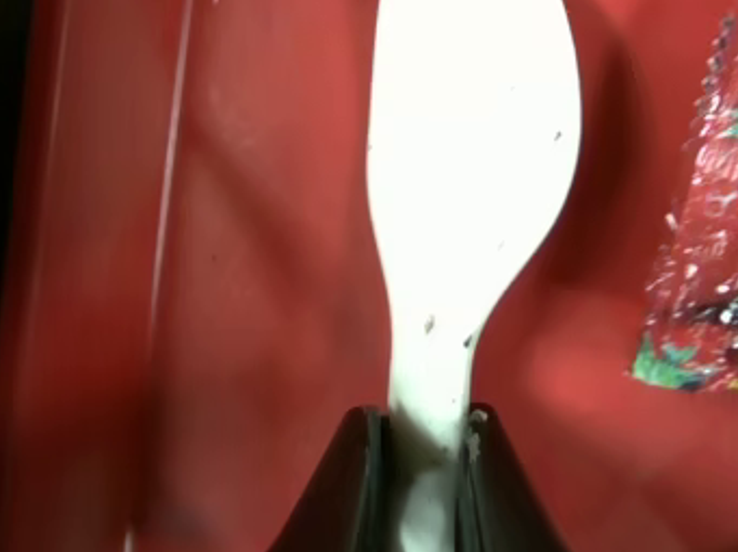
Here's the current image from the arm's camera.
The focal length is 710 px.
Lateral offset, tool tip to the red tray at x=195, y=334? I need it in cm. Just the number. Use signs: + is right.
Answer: -3.4
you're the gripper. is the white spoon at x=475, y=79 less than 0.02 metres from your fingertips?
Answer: No.
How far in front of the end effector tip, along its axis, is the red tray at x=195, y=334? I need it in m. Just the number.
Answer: 0.014
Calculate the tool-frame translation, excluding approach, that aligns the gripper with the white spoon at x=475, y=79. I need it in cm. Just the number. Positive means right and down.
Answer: [0.7, -4.6]
